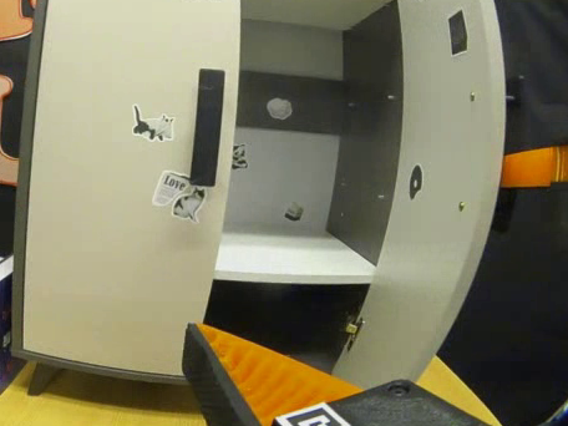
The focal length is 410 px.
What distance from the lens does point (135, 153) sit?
0.448 meters

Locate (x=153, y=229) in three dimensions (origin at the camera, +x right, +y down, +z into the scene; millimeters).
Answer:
(-159, 25, 476)

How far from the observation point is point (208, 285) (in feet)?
1.674

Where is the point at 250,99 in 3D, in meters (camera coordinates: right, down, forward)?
(-0.064, -0.276, 0.836)

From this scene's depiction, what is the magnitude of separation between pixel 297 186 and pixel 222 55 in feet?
1.621

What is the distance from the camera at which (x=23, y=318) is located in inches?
18.53

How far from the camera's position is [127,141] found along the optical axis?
442 mm

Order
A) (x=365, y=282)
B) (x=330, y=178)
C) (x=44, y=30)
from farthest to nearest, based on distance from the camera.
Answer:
1. (x=330, y=178)
2. (x=365, y=282)
3. (x=44, y=30)

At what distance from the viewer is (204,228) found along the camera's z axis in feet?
1.604

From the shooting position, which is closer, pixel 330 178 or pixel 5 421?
pixel 5 421

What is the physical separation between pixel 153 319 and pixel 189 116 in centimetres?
30.8

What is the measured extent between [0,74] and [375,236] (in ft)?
3.117

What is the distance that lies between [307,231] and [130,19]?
1.946 feet

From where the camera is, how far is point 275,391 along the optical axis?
4.67 inches

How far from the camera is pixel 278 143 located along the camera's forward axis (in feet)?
2.877

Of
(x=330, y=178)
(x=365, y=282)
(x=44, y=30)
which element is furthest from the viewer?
(x=330, y=178)

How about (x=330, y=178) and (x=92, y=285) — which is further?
(x=330, y=178)

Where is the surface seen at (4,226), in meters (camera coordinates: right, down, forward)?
(-0.709, 0.066, 0.849)

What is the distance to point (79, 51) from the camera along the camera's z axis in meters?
0.402

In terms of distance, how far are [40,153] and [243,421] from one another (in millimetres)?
460

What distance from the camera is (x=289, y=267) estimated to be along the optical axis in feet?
1.926

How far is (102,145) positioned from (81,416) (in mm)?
503

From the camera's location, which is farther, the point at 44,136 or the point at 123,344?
the point at 123,344
